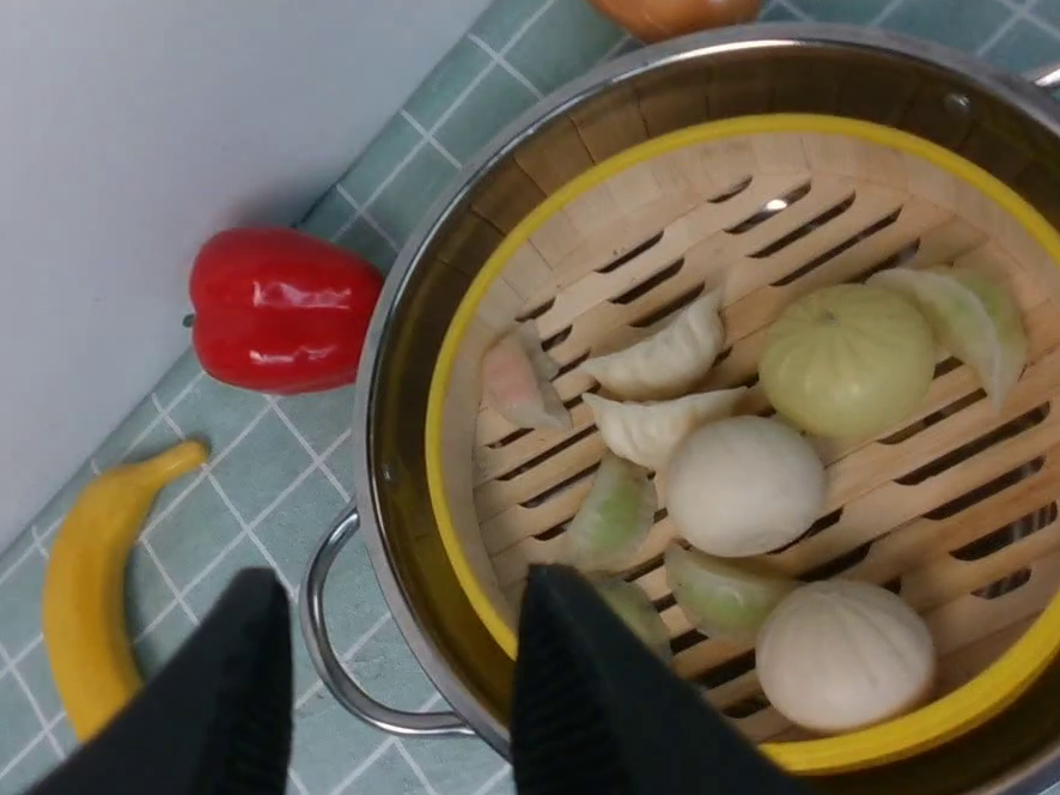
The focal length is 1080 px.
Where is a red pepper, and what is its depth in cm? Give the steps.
Position in the image: (281, 287)
Opposite edges: (254, 390), (300, 232)
Apparent size = √((300 - 254)² + (390 - 232)²) = 165 px
Physical size ≈ 6.9 cm
Depth = focal length × physical size / apparent size = 1080 × 6.9 / 165 = 45.2 cm
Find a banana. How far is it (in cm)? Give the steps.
Position in the image: (95, 671)
Opposite edges: (68, 713), (140, 463)
Apparent size = √((140 - 68)² + (713 - 463)²) = 260 px
Physical size ≈ 11.5 cm
Depth = focal length × physical size / apparent size = 1080 × 11.5 / 260 = 47.8 cm
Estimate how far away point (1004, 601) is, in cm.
31.3
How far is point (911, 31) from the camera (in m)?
0.421
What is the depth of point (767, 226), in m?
0.381
